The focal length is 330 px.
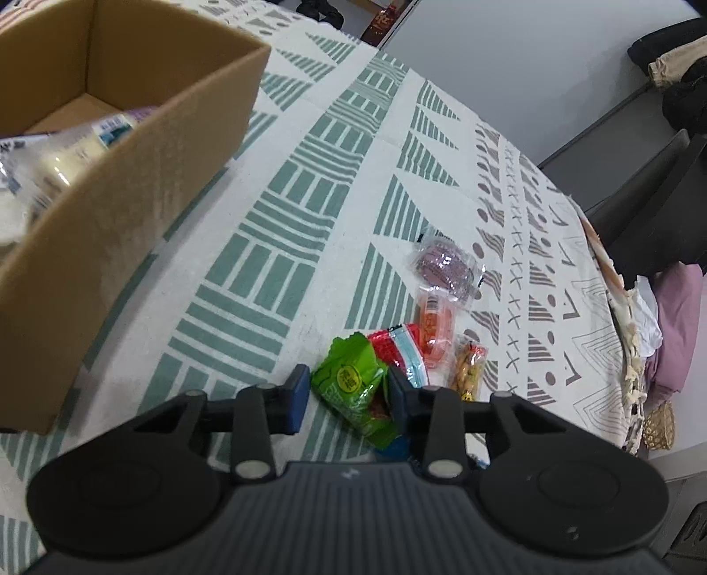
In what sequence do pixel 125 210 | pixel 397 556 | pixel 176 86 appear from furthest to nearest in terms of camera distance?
pixel 176 86
pixel 125 210
pixel 397 556

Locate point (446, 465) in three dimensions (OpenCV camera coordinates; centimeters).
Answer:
(2.1, 3.6, 6.1)

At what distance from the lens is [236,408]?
84 mm

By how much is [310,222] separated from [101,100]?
19.1 cm

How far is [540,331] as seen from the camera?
29.3 centimetres

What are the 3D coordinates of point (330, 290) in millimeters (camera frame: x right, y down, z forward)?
(-11, -2, 198)

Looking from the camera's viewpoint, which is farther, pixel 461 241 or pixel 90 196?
pixel 461 241

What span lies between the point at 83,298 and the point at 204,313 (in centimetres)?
7.2

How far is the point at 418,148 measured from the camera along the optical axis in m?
0.312

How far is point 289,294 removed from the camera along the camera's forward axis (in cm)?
18.4

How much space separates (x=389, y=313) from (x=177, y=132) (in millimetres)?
163

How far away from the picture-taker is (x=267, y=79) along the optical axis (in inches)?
10.26

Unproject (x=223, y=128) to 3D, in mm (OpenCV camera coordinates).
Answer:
(-61, -80, 137)

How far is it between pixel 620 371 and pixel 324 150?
43.0cm

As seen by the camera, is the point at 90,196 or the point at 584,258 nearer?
the point at 90,196

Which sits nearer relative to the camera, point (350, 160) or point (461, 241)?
point (350, 160)

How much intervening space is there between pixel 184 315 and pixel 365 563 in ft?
0.476

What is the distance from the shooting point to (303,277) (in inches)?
7.59

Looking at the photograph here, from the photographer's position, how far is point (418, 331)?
0.208 metres

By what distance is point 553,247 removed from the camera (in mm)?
368

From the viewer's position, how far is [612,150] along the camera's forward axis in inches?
35.66

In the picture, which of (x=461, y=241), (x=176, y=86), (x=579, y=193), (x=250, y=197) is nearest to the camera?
(x=176, y=86)

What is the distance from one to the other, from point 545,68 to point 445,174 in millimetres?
1230
